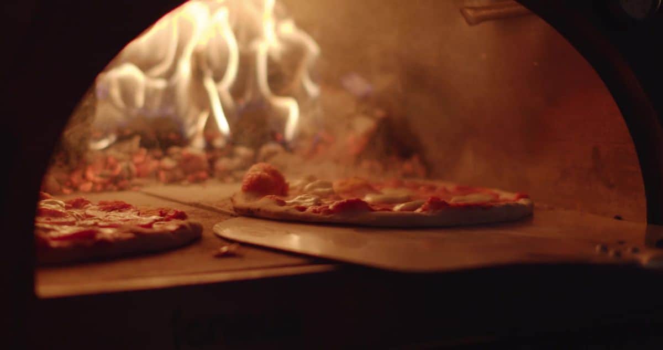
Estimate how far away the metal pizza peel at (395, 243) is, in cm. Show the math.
Edge pixels: (233, 240), (623, 259)
Real span ≈ 29.4 cm
Apparent span = √((623 − 233)² + (259 − 240)²) = 390 px
Focal length ≈ 1520 px
Distance from the camera = focal length × real span / apparent span = 1520 × 29.4 / 390 = 114.6 cm
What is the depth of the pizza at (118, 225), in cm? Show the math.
Edge pixels: (35, 229), (203, 229)
Real span ≈ 12.5 cm
Apparent span = 203 − 35 = 168 px
Distance from the camera = focal length × real span / apparent span = 1520 × 12.5 / 168 = 113.1 cm
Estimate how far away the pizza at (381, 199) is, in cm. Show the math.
Edge pixels: (240, 184), (531, 214)
Real span ≈ 24.7 cm
Apparent span = √((531 − 240)² + (214 − 184)²) = 293 px
Distance from the camera = focal length × real span / apparent span = 1520 × 24.7 / 293 = 128.1 cm
